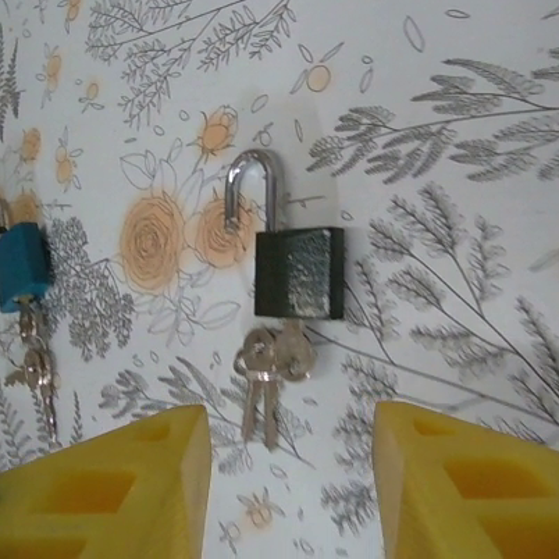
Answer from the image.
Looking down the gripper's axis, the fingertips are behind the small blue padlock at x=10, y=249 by 169 mm.
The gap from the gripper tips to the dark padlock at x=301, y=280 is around 77 mm.
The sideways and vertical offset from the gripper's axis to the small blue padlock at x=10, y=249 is 136 mm left and 53 mm down.
